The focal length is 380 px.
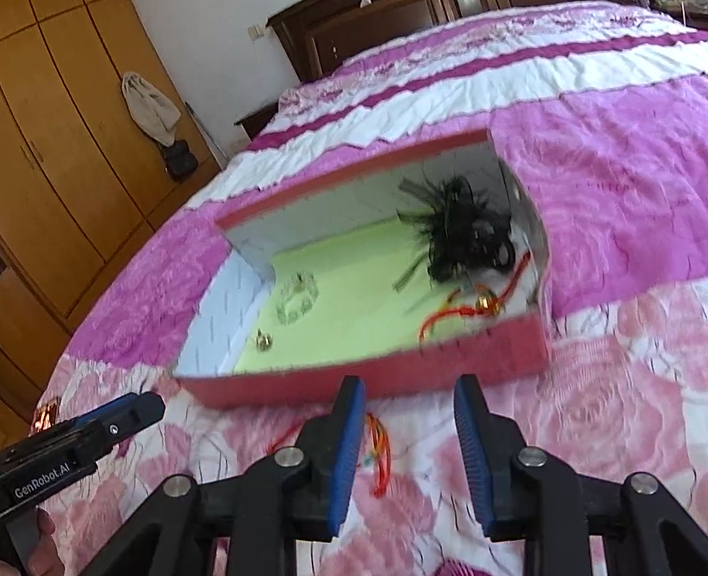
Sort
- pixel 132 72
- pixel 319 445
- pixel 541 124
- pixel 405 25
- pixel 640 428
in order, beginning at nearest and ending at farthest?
pixel 319 445 < pixel 640 428 < pixel 541 124 < pixel 405 25 < pixel 132 72

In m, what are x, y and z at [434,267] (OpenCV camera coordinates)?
(0.058, -0.015, 0.271)

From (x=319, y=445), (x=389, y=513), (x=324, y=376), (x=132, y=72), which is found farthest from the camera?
(x=132, y=72)

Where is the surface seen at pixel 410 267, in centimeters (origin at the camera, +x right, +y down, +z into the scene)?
(4.5, -1.7, 30.2)

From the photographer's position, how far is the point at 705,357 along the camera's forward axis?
0.133 meters

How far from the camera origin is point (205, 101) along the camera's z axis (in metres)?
2.208

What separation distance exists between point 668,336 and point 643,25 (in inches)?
47.84

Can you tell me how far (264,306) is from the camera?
1.191 feet

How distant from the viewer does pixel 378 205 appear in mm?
320

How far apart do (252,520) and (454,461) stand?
0.142 m

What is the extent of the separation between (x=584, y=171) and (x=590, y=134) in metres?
0.096

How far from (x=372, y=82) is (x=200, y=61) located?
1580 millimetres

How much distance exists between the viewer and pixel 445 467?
6.88 inches

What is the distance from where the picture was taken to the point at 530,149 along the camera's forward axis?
0.348 meters

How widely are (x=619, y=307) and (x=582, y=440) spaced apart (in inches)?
3.45

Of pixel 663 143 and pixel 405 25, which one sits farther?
pixel 405 25

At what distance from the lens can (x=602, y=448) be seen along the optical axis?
137 millimetres

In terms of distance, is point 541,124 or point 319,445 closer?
point 319,445

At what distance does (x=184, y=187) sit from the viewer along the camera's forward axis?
2236mm

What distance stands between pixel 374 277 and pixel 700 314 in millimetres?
245

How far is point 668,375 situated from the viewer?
140 mm

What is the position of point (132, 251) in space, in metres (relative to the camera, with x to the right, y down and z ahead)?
(-1.274, -0.207, 1.896)

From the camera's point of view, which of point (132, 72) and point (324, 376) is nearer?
point (324, 376)
